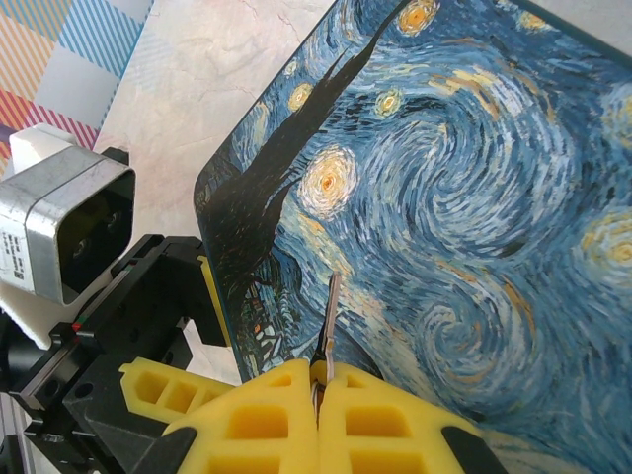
I want to know how far the point at x=585, y=335 is from the camera. (Unit: centimeters)
Approximately 7 cm.
Estimate the true distance between the point at x=178, y=393 and the point at x=170, y=146. (Unit: centimeters)
Approximately 30 cm.
Which one is less deep in the scene, the point at x=170, y=146 or the point at x=399, y=160?
The point at x=399, y=160.
Let me know the depth of the point at x=428, y=414. (Unit: centimeters)
Approximately 7 cm.
From where this photo was taken, how far away is the point at x=178, y=393 in centimeters?
Approximately 14 cm.
Am I right that the point at x=384, y=67 is closer to the camera than the point at x=596, y=207, or not? Reply YES or NO.
NO.
